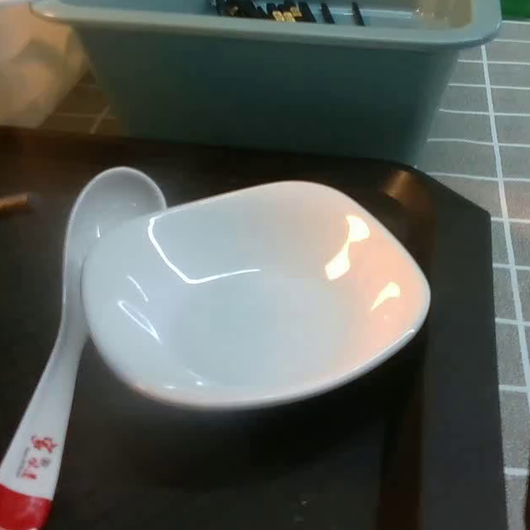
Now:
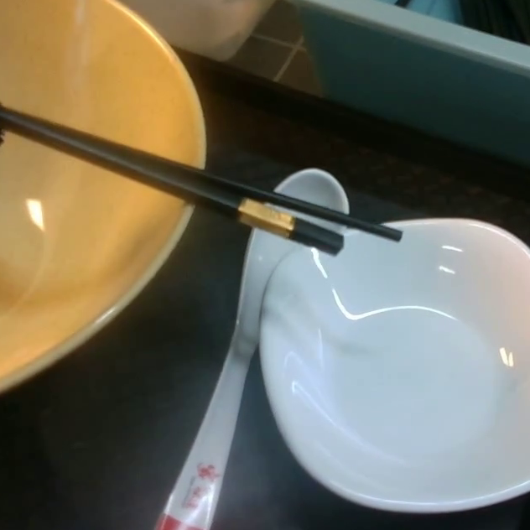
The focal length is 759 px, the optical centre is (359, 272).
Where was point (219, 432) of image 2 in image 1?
[52, 409]
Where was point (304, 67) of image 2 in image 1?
[111, 128]
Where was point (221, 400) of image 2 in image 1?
[53, 383]
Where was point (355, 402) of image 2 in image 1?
[199, 355]
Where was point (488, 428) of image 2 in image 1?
[338, 347]
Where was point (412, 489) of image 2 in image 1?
[264, 392]
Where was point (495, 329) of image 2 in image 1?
[327, 268]
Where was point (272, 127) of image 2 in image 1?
[84, 171]
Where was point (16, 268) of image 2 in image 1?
out of view
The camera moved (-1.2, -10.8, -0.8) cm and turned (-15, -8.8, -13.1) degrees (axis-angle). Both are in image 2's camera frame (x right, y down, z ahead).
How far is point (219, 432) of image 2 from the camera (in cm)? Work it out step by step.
Same point in image 1: (52, 409)
Lens distortion: small
Corrected for the turn = (52, 409) rotated by (15, 8.8, 13.1) degrees = (181, 152)
Shift in y = 152 − 432 = -280 px
Pixels from centre = 152 − 272 = -120 px
Depth = (focal length × move down − pixels from centre × move ahead) ÷ shift = (759 × (-10.8) − (-120) × (-0.8)) ÷ (-280) = (-8197.2 − 96) ÷ (-280) = -8293.2 ÷ (-280) = 29.6 cm
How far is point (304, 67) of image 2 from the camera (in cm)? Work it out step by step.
Same point in image 1: (111, 128)
Lens distortion: small
Corrected for the turn = (111, 128) rotated by (15, 8.8, 13.1) degrees = (281, -128)
Shift in y = -128 − 67 = -195 px
Pixels from centre = -128 − 272 = -400 px
Depth = (focal length × move down − pixels from centre × move ahead) ÷ shift = (759 × (-10.8) − (-400) × (-0.8)) ÷ (-195) = (-8197.2 − 320) ÷ (-195) = -8517.2 ÷ (-195) = 43.7 cm
